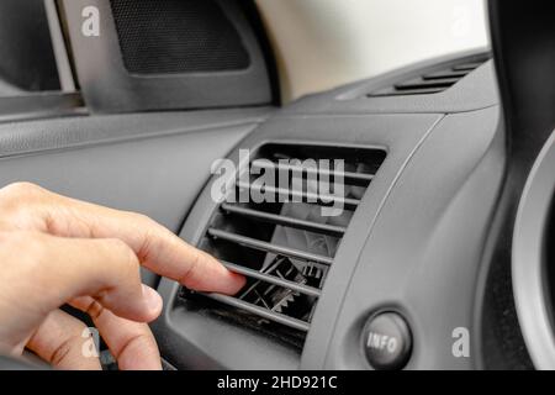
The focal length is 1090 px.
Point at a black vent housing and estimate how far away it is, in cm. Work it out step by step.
Position in the image: (284, 237)
Endpoints: (237, 324), (333, 148)
Span in the image = √((333 - 237)² + (324 - 148)²) = 200 px
True span ≈ 9.9 cm
Distance = focal length · true span / span in the image = 1090 · 9.9 / 200 = 54.0 cm
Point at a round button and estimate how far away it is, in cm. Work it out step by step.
Position in the image: (387, 341)
Endpoints: (384, 312), (390, 369)
Span in the image = √((390 - 384)² + (369 - 312)²) = 57 px
True span ≈ 2.4 cm
Distance = focal length · true span / span in the image = 1090 · 2.4 / 57 = 45.9 cm
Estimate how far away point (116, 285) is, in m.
0.44
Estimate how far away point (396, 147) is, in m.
0.53
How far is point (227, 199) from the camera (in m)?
0.59
